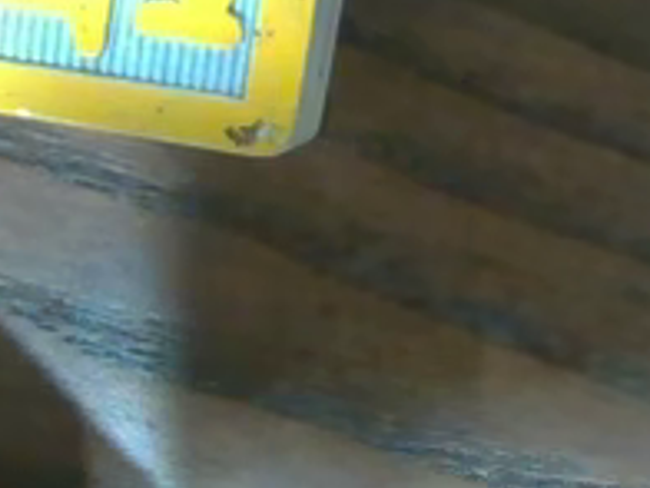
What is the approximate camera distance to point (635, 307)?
0.373 feet

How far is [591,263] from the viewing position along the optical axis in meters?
0.113

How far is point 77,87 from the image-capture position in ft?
0.277

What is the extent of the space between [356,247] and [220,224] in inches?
0.56

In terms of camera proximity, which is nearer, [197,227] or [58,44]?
[58,44]

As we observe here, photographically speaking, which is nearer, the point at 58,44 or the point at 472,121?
the point at 58,44

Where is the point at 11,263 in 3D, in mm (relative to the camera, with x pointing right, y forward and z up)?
(-31, 118, -2)

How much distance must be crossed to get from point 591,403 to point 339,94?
0.043 m

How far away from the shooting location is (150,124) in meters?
0.084

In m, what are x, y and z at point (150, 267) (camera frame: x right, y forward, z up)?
(-0.017, 0.117, -0.002)

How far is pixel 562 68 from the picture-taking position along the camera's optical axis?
111mm

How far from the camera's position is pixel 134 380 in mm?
118

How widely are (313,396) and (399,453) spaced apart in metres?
0.011

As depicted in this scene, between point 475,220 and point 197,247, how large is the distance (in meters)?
0.029

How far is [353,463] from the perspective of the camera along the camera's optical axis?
0.387 ft

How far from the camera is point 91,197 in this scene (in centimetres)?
11.6

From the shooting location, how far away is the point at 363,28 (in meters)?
0.112

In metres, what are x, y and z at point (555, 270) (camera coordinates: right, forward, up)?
(0.025, 0.114, -0.003)

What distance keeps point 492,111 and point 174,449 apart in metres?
0.049
